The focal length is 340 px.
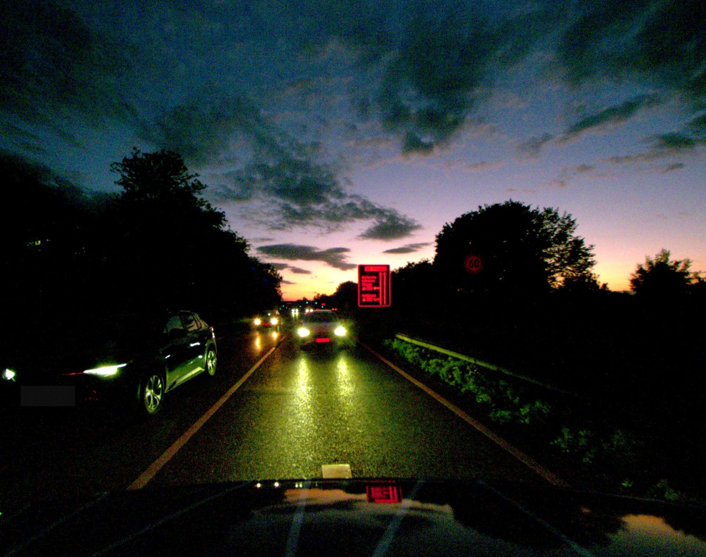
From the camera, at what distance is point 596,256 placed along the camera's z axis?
3218 cm

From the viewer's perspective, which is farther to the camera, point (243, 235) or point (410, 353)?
point (243, 235)

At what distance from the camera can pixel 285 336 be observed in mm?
19343

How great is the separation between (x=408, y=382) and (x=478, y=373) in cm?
152

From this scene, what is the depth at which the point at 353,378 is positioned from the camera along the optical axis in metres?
7.78

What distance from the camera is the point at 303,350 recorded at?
12939mm

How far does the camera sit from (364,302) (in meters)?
26.5

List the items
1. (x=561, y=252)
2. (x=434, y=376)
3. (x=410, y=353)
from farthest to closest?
1. (x=561, y=252)
2. (x=410, y=353)
3. (x=434, y=376)

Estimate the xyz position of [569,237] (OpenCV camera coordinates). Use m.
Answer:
(17.81, -3.33, 31.32)

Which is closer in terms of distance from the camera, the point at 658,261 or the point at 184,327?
the point at 184,327

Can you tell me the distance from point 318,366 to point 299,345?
17.1 ft

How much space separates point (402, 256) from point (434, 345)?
1862cm

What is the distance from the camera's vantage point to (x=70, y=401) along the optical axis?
11.4ft

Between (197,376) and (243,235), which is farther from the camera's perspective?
(243,235)

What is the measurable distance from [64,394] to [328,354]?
8721 mm

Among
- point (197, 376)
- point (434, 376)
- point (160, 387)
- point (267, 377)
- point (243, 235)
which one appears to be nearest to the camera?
point (160, 387)

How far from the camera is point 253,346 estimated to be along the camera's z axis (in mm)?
14167

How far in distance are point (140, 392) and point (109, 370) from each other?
51 centimetres

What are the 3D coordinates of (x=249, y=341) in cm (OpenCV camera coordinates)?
(-543, 322, 1670)

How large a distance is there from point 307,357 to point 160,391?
625cm

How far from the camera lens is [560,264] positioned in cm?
2978

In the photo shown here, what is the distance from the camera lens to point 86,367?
399 cm

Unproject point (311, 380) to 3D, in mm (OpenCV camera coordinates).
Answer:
(-974, 2347, 7583)
